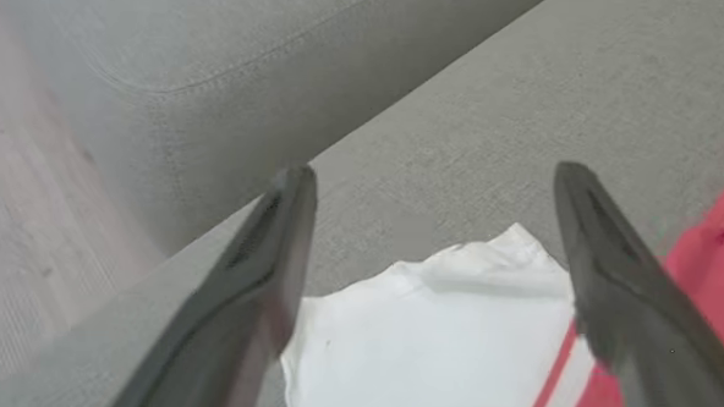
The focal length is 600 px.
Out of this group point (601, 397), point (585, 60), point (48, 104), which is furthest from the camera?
point (48, 104)

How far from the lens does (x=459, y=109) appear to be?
0.342 meters

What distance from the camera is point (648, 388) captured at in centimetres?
6.5

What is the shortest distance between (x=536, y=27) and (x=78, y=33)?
37.4 centimetres

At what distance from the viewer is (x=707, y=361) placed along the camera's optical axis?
2.45 inches

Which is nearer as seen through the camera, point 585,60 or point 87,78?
point 585,60

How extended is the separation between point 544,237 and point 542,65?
135 mm

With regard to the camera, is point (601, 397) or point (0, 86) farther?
point (0, 86)

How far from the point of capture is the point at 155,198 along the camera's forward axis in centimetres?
49.7

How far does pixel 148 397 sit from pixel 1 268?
2.787ft

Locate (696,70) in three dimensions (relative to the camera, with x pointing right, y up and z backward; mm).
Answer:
(187, 74, -310)

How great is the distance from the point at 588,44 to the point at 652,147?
0.100 metres

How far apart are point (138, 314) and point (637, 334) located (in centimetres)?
27.7

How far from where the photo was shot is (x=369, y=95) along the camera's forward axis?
0.499 m

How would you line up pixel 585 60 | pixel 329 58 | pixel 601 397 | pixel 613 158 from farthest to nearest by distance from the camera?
pixel 329 58 > pixel 585 60 > pixel 613 158 > pixel 601 397

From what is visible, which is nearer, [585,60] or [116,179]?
[585,60]

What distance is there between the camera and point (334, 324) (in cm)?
25.6

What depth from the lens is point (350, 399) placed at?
0.236 m

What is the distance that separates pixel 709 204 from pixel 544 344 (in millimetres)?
106

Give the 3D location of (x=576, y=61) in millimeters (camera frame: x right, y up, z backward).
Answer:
(129, 85, -341)

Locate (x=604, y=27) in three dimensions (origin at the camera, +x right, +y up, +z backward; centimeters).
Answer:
(15.6, 11.3, -35.9)

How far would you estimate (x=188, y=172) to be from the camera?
473 millimetres

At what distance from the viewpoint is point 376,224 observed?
294 mm
